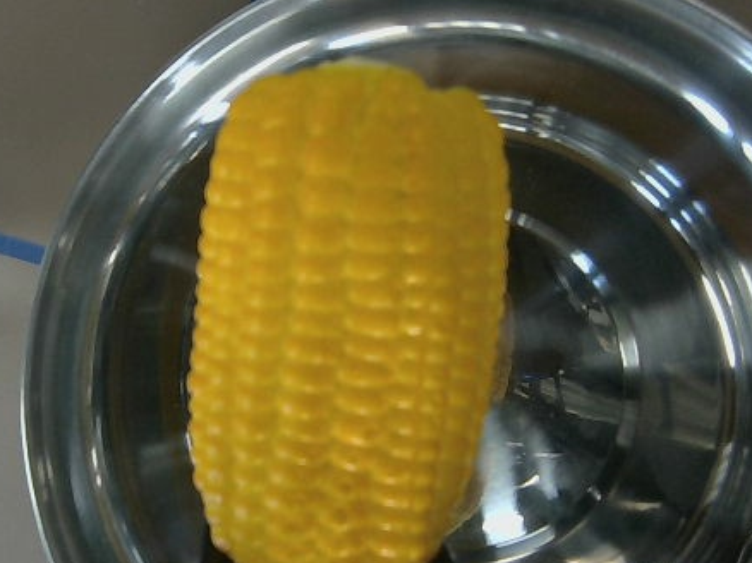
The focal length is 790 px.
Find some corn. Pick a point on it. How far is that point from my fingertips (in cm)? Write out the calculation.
Where the fingertips would meet: pixel (316, 560), depth ≈ 16.0 cm
Corn: pixel (351, 272), depth ≈ 12.2 cm
Forward = object depth - fingertip depth = 12.2 - 16.0 = -3.8 cm
Right of the fingertips ≈ 0.2 cm
Down from the fingertips ≈ -5.8 cm
Straight-line distance = √(forward² + right² + down²) = √((-3.8)² + 0.2² + (-5.8)²) = 6.9 cm
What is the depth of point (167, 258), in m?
0.276
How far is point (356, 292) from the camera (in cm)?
12.2
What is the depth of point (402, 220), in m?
0.122
